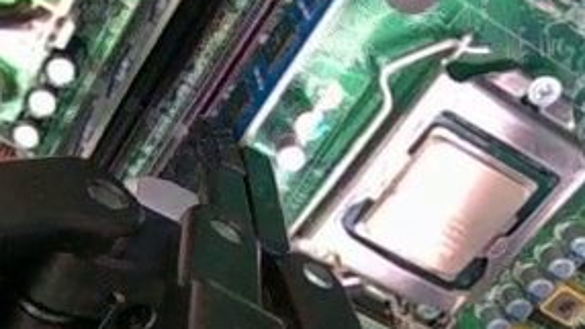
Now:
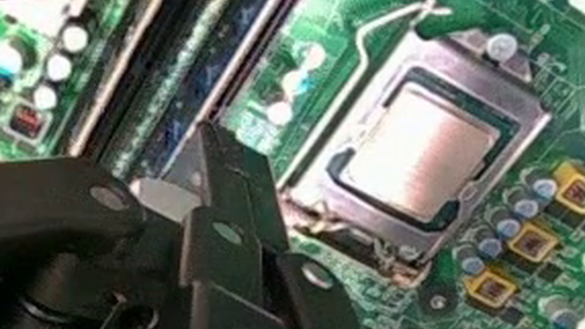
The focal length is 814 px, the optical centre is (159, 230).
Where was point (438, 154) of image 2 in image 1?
[467, 207]
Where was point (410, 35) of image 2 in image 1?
[440, 76]
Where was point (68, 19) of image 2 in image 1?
[53, 51]
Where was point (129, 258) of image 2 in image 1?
on the gripper
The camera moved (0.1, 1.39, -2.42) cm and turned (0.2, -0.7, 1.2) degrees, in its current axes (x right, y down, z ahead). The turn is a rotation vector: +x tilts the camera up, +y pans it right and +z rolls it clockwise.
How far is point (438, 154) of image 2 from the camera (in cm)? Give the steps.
In image 1: (467, 207)
Lens distortion: small
Corrected for the turn = (467, 207) rotated by (-0.2, 0.7, -1.2) degrees = (478, 203)
Shift in y = 203 − 154 = 49 px
Pixels from centre = 203 − 230 = -27 px
Depth = (focal length × move down − pixels from centre × move ahead) ÷ shift = (814 × 1.39 − (-27) × (-2.42)) ÷ 49 = (1131.46 − 65.34) ÷ 49 = 1066.12 ÷ 49 = 21.8 cm
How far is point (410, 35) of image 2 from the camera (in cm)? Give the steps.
In image 1: (440, 76)
Lens distortion: small
Corrected for the turn = (440, 76) rotated by (-0.2, 0.7, -1.2) degrees = (448, 72)
Shift in x = 448 − 410 = 38 px
Pixels from centre = 448 − 159 = 289 px
Depth = (focal length × move right − pixels from centre × move ahead) ÷ shift = (814 × 0.1 − 289 × (-2.42)) ÷ 38 = (81.4 − (-699.38)) ÷ 38 = 780.78 ÷ 38 = 20.5 cm
